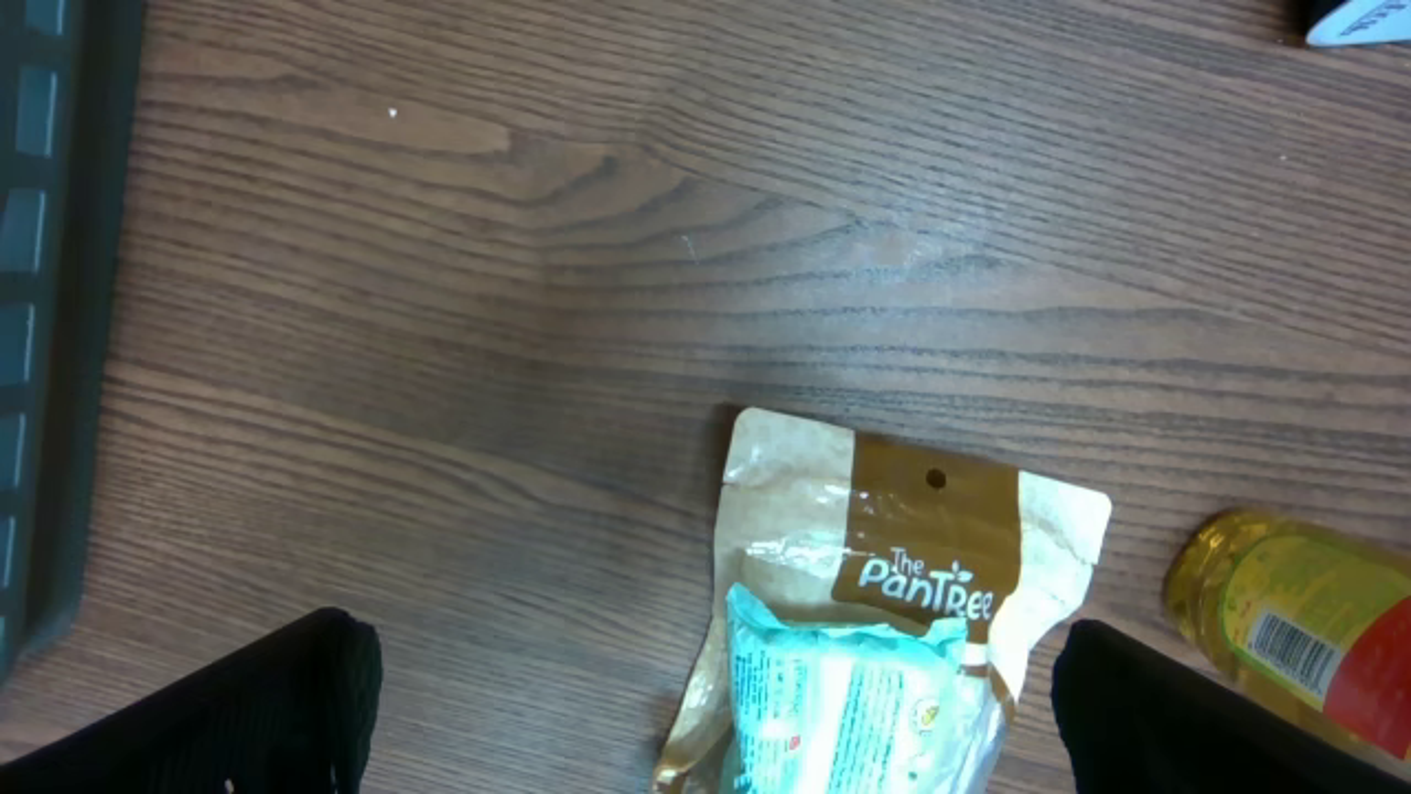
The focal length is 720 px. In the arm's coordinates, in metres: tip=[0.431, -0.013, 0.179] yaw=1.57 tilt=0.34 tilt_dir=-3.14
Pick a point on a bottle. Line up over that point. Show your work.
Bottle: pixel (1286, 594)
Spot straight below the gripper: (706, 429)
Offset right in the image: about 0.190 m
Offset up in the image: about -0.045 m
Image right, in the arm's axes = (cos(yaw), sin(yaw)) = (cos(1.57), sin(1.57)) = (0.001, 1.000)
Image up, in the arm's axes = (-sin(yaw), cos(yaw)) = (-1.000, 0.001)
Move = offset right * image right + offset up * image up = 0.190 * (0.001, 1.000) + (-0.045) * (-1.000, 0.001) = (0.045, 0.190) m
Goal = tip + move = (0.431, -0.013) + (0.045, 0.190) = (0.476, 0.177) m
Distance to move = sqrt(0.045^2 + 0.190^2) = 0.195 m
Lined up before the move (within 0.02 m)? 0.195 >= 0.02, so no
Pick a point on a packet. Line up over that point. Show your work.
Packet: pixel (878, 532)
Spot straight below the gripper: (706, 429)
Offset right in the image: about 0.058 m
Offset up in the image: about -0.029 m
Image right, in the arm's axes = (cos(yaw), sin(yaw)) = (cos(1.57), sin(1.57)) = (0.001, 1.000)
Image up, in the arm's axes = (-sin(yaw), cos(yaw)) = (-1.000, 0.001)
Move = offset right * image right + offset up * image up = 0.058 * (0.001, 1.000) + (-0.029) * (-1.000, 0.001) = (0.029, 0.058) m
Goal = tip + move = (0.431, -0.013) + (0.029, 0.058) = (0.460, 0.045) m
Distance to move = sqrt(0.029^2 + 0.058^2) = 0.065 m
Lined up before the move (within 0.02 m)? 0.065 >= 0.02, so no
